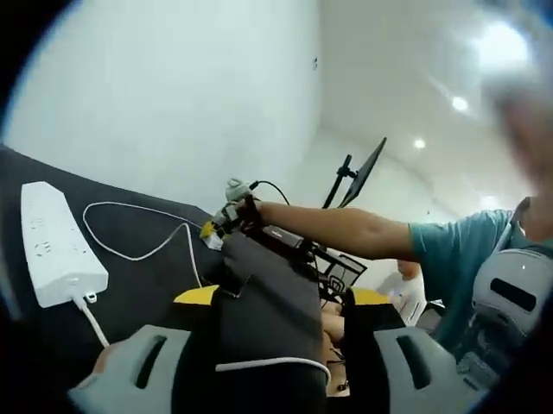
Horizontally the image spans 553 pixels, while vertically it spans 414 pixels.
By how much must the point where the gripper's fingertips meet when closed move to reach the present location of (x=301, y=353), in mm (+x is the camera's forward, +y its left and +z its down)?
(73, -34, 157)

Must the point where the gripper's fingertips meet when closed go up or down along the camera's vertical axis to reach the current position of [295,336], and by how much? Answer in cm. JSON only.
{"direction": "down", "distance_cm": 15.5}

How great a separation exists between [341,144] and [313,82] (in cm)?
124.8

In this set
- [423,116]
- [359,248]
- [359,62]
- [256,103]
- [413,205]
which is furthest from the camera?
[413,205]

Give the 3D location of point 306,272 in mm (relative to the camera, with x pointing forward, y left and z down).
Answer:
(735, -112, 274)

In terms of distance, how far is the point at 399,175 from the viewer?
2430 millimetres

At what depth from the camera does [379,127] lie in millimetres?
1975

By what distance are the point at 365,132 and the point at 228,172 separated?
2108mm

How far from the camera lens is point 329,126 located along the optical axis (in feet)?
8.216

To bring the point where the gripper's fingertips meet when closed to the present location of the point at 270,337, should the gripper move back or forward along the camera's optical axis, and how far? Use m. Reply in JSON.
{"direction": "forward", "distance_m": 0.087}

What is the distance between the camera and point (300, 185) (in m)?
2.584

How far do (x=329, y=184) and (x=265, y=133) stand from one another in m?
1.576

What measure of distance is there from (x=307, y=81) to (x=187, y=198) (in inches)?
56.11

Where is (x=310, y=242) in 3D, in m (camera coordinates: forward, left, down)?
(1.075, -0.186, 0.213)

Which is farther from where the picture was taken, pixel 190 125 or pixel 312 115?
pixel 312 115

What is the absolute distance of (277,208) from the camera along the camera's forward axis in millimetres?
427

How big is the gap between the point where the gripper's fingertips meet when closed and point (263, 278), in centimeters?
34.6

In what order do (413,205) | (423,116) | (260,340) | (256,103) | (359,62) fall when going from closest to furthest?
1. (260,340)
2. (256,103)
3. (359,62)
4. (423,116)
5. (413,205)

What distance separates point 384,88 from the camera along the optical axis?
1384mm

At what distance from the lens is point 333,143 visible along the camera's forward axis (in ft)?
8.381

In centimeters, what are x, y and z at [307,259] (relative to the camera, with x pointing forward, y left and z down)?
(112.5, -17.5, 33.0)

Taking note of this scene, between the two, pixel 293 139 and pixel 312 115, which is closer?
pixel 293 139

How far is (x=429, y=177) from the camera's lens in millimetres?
2203

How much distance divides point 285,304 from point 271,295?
0.116 feet

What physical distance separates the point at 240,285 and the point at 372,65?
2.012m

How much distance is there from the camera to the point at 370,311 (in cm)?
7.1

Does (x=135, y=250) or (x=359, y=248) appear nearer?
(x=135, y=250)
